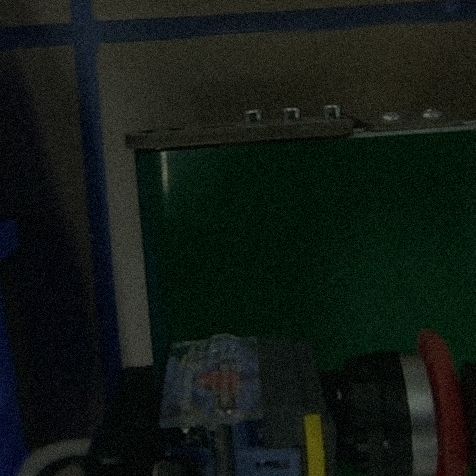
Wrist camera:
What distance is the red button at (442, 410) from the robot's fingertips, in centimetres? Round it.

4

